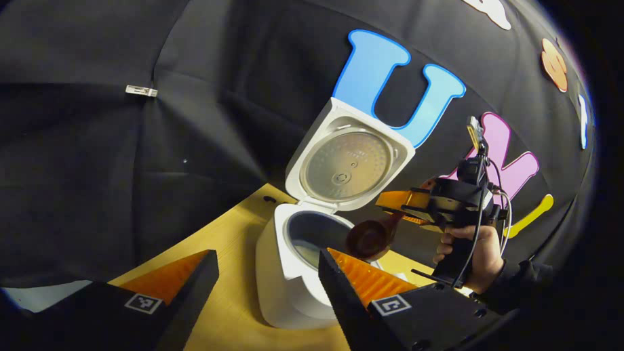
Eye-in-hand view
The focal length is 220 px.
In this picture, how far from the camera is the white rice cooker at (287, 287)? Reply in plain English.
Estimated at 0.263 meters.
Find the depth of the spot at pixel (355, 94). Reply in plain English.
The depth is 0.514 meters.
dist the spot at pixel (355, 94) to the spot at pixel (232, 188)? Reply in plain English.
Estimated: 0.580 meters.
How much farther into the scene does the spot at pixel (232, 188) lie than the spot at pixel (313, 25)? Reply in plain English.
Roughly 0.345 meters.
